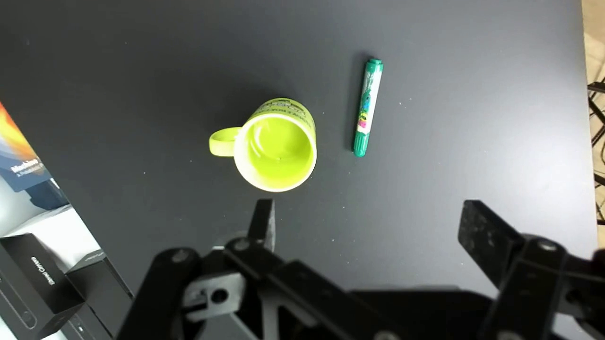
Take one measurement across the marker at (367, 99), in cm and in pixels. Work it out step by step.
True size ~ 11.9 cm
Endpoints: (356, 156), (375, 59)
Apparent size = sqrt((375 - 356)**2 + (156 - 59)**2) = 99 px
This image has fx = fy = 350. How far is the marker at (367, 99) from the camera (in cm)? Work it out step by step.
Distance = focal length * true size / apparent size = 350 * 11.9 / 99 = 42.1 cm
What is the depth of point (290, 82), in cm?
42.5
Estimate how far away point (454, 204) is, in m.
0.480
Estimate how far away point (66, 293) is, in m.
0.716
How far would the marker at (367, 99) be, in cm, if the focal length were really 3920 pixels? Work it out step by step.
Distance = focal length * true size / apparent size = 3920 * 11.9 / 99 = 471.2 cm
